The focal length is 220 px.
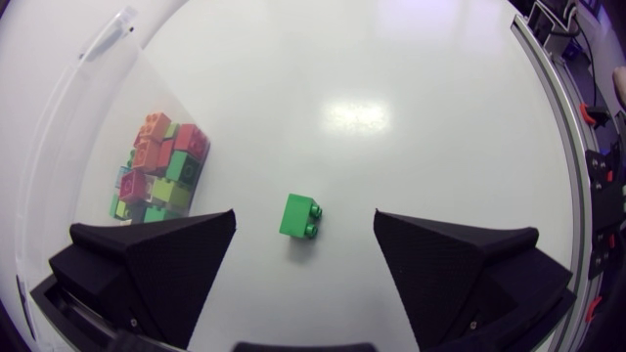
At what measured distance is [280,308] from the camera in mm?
163

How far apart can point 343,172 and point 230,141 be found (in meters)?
0.130

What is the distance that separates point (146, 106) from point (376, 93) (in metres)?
0.222

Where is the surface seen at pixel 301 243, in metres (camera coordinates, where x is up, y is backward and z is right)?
(-0.073, -0.182, -0.002)

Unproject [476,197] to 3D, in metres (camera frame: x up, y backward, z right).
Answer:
(-0.035, -0.159, 0.162)

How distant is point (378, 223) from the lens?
0.346 ft

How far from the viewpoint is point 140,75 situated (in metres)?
0.130

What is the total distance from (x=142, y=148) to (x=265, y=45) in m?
0.231

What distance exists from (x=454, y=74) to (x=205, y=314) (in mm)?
389

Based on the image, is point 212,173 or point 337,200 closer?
point 337,200

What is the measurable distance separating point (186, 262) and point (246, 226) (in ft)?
0.467

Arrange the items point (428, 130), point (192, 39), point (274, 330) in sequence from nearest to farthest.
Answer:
point (274, 330)
point (428, 130)
point (192, 39)

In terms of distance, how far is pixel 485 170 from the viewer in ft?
0.541

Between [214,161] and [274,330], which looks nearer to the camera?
[274,330]

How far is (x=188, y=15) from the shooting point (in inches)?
17.68

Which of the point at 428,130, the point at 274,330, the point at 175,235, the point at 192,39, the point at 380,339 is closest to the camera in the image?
the point at 175,235

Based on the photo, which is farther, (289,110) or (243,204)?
(289,110)

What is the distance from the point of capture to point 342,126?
0.216m

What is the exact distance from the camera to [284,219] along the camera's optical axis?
0.162 meters

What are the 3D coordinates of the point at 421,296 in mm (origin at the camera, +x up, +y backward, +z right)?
(-51, -62, 43)

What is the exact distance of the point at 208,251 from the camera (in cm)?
7.6

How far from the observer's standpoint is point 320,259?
17.4 centimetres

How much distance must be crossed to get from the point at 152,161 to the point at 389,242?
187mm
